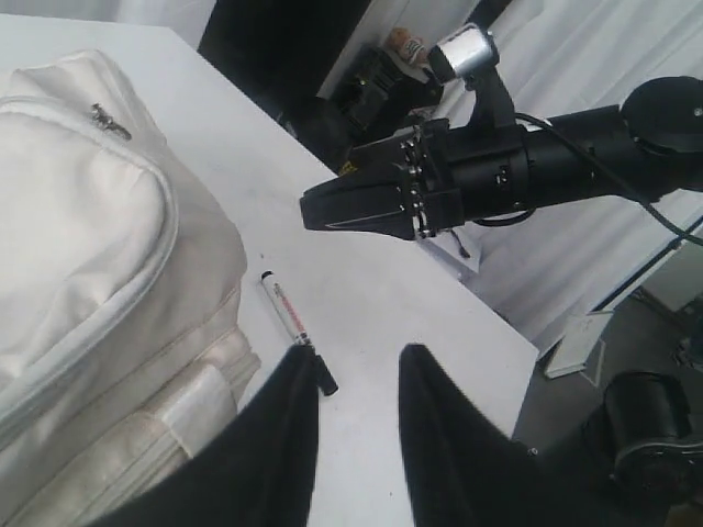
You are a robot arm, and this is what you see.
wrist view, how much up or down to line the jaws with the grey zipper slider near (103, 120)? up 0.029 m
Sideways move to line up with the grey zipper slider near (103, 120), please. left 0.133 m
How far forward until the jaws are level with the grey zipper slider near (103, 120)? 0.195 m
